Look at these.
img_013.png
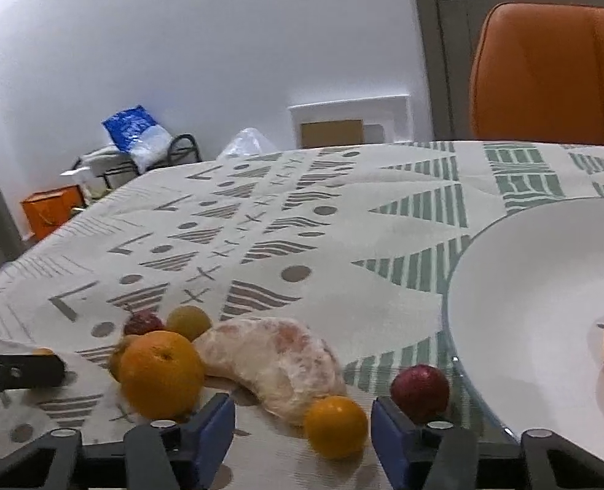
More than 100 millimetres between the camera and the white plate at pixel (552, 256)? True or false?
true
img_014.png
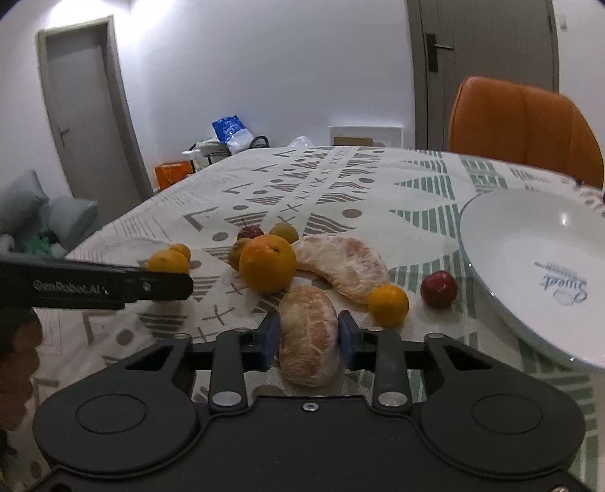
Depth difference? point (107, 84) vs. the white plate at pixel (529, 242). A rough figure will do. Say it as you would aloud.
one thousand six hundred twenty-seven millimetres
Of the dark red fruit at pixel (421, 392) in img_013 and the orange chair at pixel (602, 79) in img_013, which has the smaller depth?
the dark red fruit
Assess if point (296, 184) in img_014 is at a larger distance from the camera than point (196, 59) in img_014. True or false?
false
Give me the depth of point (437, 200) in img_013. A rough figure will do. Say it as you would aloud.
three hundred forty-six millimetres
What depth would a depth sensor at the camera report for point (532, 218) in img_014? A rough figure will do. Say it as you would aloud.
two hundred three millimetres
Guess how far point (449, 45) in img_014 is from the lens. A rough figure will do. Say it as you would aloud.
one thousand ninety-eight millimetres
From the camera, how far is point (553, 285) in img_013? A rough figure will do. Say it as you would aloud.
two hundred seventeen millimetres
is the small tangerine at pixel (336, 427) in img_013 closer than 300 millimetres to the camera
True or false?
true
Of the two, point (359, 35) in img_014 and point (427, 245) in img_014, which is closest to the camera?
point (427, 245) in img_014
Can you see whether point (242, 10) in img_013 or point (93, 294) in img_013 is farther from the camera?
point (242, 10) in img_013
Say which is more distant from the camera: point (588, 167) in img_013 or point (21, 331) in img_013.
point (588, 167) in img_013
